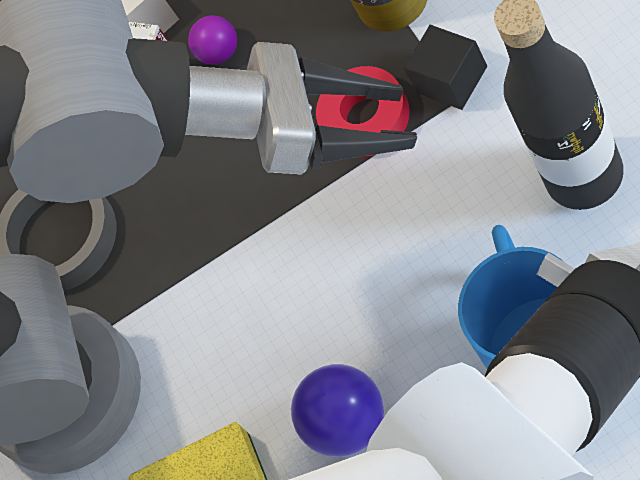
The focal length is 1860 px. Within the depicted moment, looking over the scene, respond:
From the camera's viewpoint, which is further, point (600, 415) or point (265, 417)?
point (265, 417)

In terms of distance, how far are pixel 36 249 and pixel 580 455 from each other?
0.486 meters

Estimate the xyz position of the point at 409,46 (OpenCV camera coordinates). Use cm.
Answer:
(7.1, -15.4, 148.4)

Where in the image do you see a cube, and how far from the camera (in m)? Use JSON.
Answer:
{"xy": [446, 66], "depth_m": 1.416}

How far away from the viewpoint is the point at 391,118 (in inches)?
56.65

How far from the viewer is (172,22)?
1.563 meters

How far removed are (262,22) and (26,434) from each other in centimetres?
40.2

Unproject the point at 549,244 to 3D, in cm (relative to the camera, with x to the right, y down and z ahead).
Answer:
(16.9, 0.3, 137.6)

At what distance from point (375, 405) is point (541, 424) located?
0.443m

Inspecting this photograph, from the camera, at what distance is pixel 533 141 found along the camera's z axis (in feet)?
4.248

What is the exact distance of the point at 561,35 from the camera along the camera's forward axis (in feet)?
4.748

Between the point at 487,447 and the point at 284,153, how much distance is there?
0.383m

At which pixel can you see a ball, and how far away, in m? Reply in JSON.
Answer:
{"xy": [336, 410], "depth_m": 1.304}

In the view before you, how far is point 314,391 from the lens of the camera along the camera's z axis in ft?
4.305

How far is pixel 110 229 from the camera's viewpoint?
1.487 m

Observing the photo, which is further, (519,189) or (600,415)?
(519,189)

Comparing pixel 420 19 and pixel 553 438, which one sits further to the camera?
pixel 420 19

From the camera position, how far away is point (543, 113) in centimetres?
125.5

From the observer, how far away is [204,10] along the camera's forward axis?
1.562 metres
